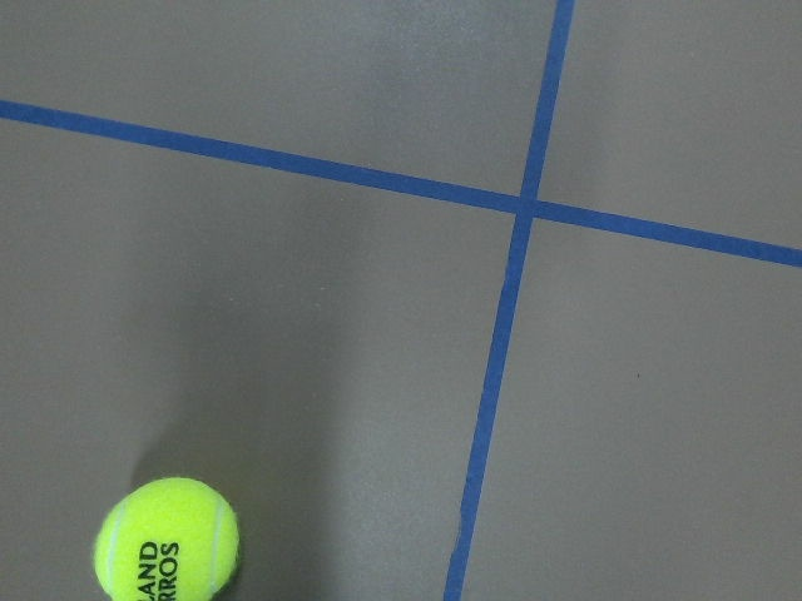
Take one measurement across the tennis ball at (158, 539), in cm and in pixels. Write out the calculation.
Real span ≈ 6.7 cm
Edges: (97, 539), (237, 539)
Apparent span = 237 − 97 = 140 px
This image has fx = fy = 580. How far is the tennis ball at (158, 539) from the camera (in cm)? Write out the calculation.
Depth = focal length × real span / apparent span = 580 × 6.7 / 140 = 27.8 cm
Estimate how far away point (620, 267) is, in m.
0.337
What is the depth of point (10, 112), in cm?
32.8
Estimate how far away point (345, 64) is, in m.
0.330
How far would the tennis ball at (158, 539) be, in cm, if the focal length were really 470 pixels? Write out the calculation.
Depth = focal length × real span / apparent span = 470 × 6.7 / 140 = 22.5 cm
